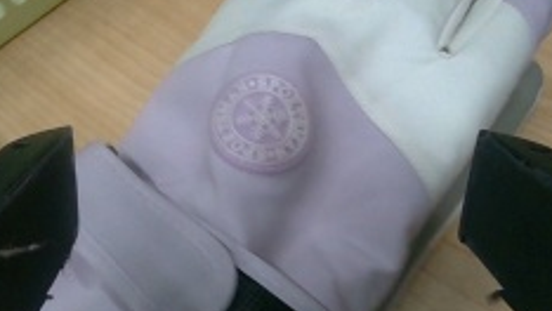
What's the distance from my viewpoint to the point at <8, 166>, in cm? 7.7 cm
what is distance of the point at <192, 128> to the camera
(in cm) 15.6 cm
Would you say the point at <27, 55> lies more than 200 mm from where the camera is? yes
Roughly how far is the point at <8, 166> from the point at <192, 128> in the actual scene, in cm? 8.1 cm
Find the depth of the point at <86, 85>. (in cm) 25.4 cm
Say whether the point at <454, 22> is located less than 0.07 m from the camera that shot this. no
